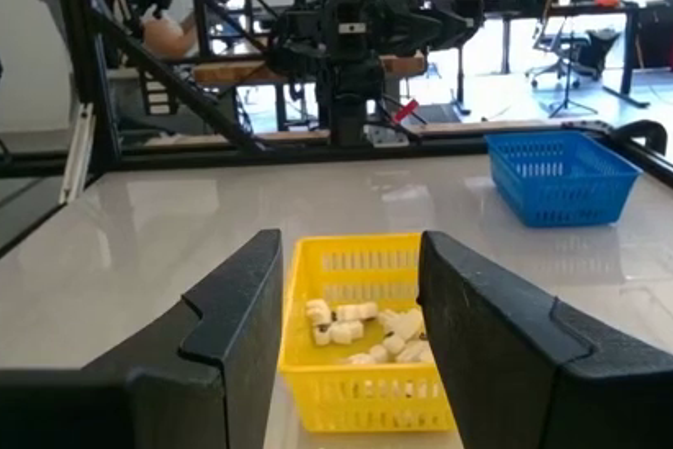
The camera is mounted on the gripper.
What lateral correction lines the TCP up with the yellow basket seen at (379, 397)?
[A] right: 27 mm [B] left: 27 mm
A
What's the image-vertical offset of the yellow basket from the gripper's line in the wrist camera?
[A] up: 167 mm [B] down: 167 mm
B
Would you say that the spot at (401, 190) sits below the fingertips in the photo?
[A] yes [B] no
B
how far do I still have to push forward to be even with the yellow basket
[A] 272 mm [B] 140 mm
B
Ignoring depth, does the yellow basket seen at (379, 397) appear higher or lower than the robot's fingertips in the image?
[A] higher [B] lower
B
